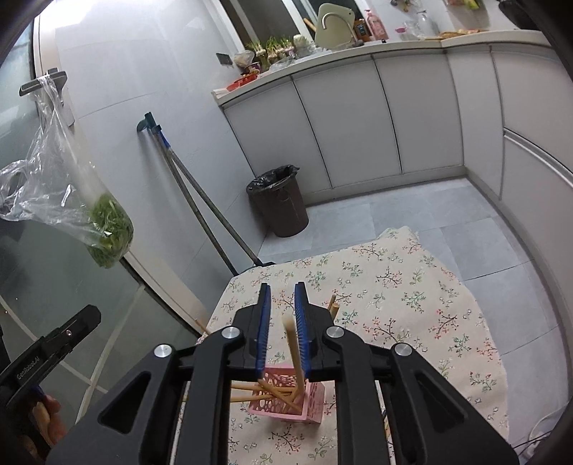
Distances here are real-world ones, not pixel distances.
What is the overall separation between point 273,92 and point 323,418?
120.2 cm

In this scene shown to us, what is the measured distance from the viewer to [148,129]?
583 millimetres

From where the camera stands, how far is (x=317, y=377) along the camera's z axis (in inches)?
2.41

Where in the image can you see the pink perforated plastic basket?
(311, 402)

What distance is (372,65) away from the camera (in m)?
0.73

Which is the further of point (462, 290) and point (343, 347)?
point (462, 290)

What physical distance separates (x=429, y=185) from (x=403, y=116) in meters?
0.42

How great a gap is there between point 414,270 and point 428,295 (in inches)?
2.76

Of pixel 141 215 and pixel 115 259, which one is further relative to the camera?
pixel 141 215

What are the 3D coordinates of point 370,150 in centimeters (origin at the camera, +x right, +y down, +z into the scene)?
(45.1, -44.5, 101.6)

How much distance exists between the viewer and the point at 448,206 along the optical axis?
847 millimetres

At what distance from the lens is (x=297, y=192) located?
108.8cm

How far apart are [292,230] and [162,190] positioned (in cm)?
68.8

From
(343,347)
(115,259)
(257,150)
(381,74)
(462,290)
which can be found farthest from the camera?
(257,150)

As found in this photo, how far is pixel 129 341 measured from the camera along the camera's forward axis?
13.76 inches

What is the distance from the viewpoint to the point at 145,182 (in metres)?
0.57

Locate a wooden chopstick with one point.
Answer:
(294, 352)

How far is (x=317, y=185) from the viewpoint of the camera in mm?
1215

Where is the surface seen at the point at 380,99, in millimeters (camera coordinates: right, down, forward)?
(469, -653, 831)
